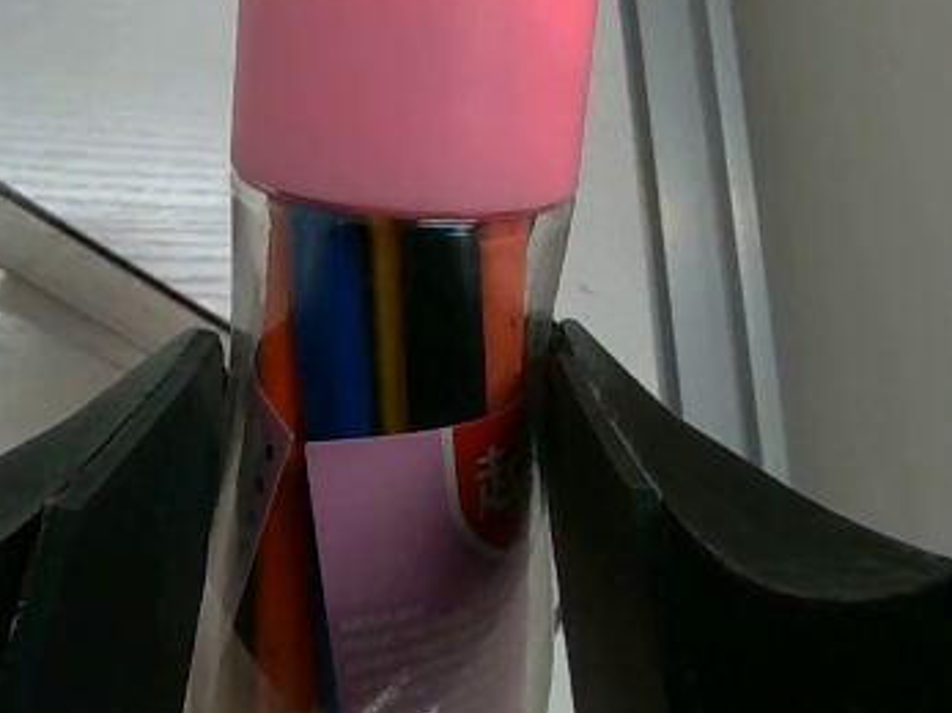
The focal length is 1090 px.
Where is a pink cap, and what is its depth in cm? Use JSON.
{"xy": [412, 53], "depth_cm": 11.1}
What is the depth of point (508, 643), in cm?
13.2
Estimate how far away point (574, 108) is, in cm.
12.0
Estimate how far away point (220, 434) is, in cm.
13.6
